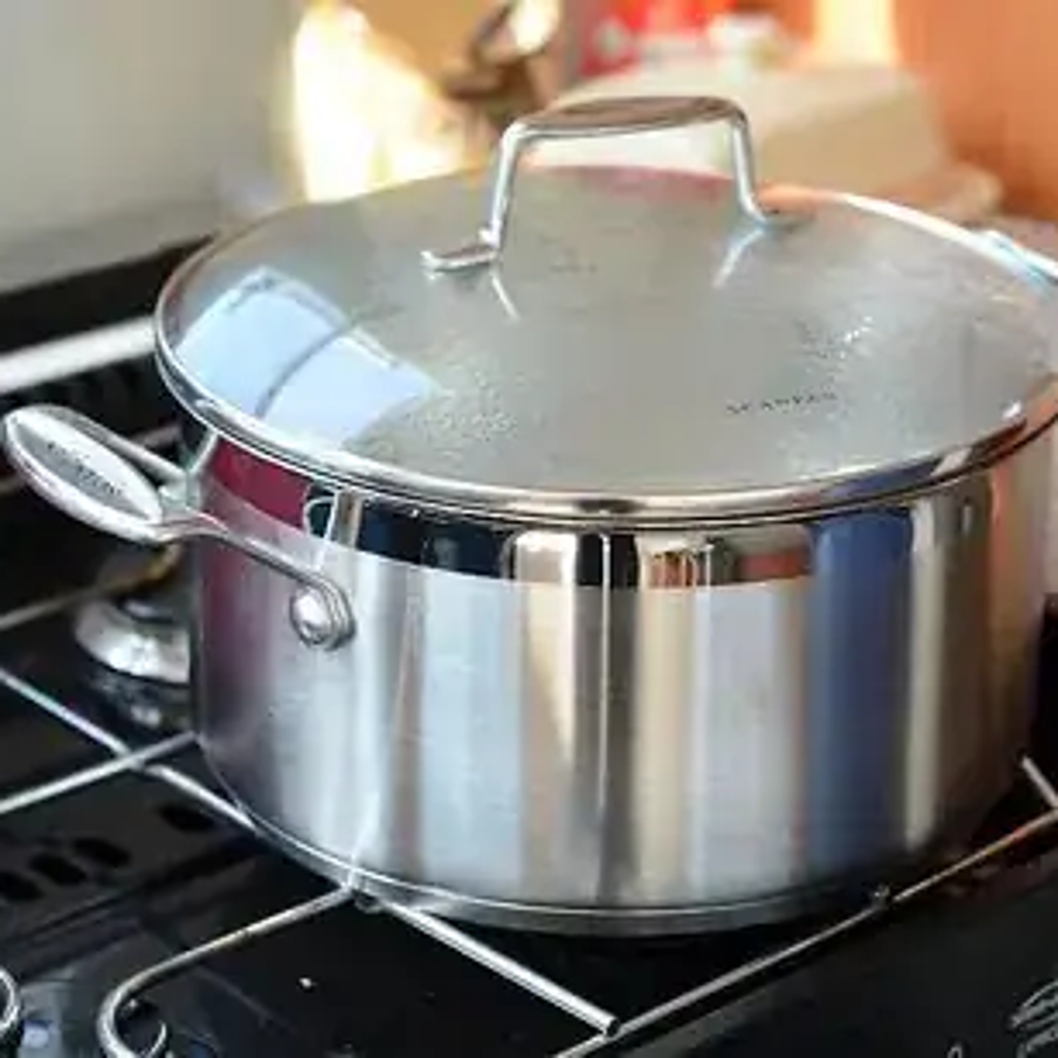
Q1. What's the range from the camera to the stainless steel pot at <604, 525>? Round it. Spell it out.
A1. one hundred fifteen centimetres

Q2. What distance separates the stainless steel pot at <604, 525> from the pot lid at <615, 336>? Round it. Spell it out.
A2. ten centimetres

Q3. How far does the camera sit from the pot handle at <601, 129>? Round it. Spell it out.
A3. one hundred twenty-six centimetres

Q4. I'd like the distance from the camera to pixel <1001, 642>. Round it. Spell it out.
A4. one hundred twenty-five centimetres

